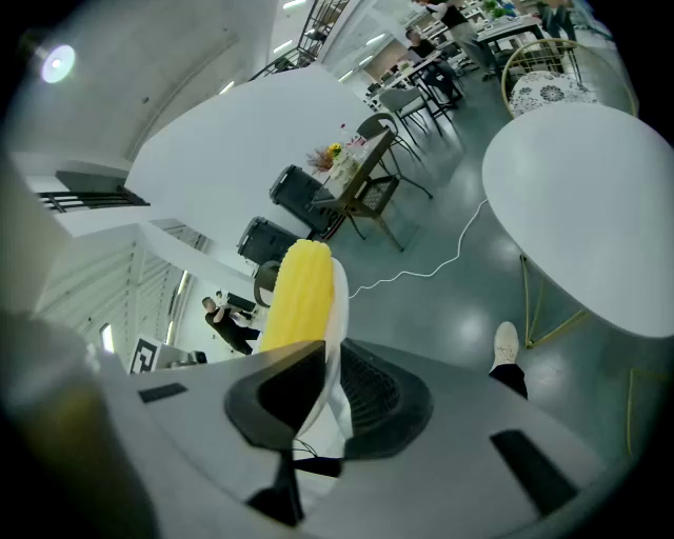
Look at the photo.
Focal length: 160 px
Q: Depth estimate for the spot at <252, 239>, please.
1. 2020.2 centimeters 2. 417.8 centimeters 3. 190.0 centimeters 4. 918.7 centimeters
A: 3. 190.0 centimeters
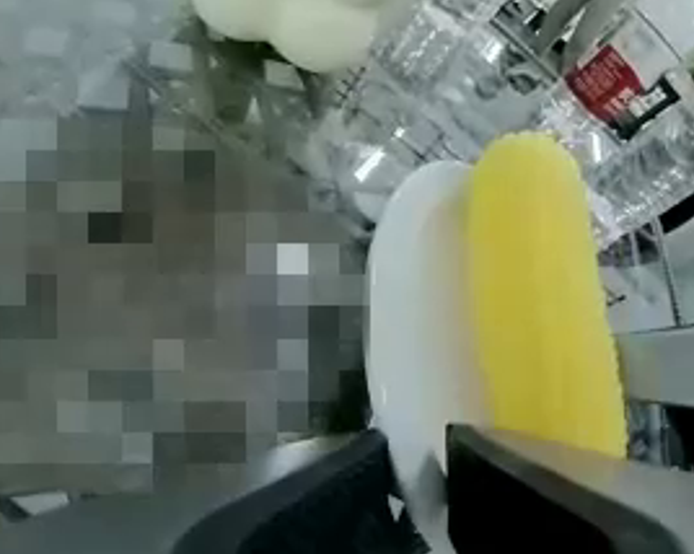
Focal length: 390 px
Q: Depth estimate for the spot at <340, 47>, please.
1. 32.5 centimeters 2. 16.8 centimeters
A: 2. 16.8 centimeters
